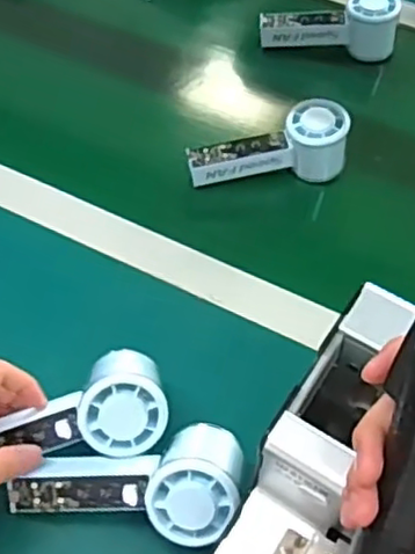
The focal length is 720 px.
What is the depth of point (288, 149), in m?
0.653
